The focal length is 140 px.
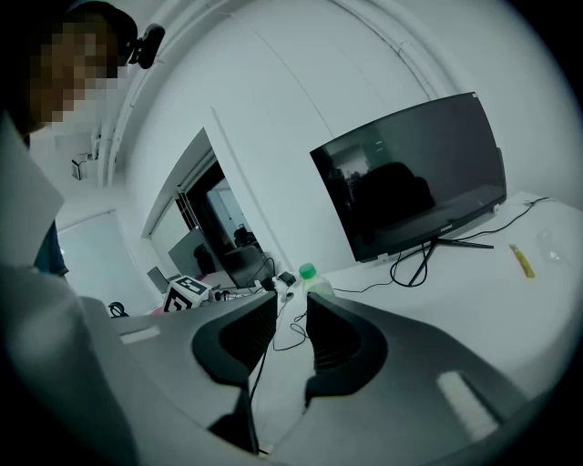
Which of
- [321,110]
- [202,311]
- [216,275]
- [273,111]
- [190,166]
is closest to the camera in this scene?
[202,311]

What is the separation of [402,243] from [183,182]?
61.74 inches

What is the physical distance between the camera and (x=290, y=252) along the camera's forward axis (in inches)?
28.60

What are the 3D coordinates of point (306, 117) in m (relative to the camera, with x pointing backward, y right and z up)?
(-0.501, 0.066, 0.487)

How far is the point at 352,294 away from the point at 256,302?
448 mm

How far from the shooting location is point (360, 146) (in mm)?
305

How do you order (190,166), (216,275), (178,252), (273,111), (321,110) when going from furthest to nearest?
(190,166) → (178,252) → (216,275) → (273,111) → (321,110)

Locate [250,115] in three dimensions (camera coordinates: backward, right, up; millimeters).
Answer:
(-561, -208, 578)

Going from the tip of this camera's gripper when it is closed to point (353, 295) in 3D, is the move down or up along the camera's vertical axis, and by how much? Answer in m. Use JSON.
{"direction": "down", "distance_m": 0.170}

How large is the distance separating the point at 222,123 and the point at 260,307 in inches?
35.99

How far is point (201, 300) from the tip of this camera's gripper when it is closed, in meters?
0.20

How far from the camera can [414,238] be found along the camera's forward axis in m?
0.33

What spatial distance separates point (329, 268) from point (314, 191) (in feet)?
1.29

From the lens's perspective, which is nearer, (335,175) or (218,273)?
(335,175)

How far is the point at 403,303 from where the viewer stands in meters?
0.29

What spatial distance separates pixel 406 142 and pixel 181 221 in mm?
1697

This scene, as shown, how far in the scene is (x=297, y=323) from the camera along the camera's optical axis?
413mm

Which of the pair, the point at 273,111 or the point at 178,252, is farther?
the point at 178,252

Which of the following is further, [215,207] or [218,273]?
[215,207]

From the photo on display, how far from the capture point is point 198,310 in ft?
0.20

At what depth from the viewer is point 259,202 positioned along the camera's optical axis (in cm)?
69.2

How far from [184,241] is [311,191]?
2.385ft

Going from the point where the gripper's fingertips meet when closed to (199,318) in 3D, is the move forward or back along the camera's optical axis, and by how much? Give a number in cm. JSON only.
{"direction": "back", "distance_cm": 5.1}

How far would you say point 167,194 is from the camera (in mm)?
1060

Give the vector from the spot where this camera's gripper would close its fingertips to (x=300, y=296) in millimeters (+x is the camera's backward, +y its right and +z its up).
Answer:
(-441, 44, -230)

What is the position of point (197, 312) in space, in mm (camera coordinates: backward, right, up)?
(-60, -52, -46)

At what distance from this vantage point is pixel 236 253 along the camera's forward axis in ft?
2.36
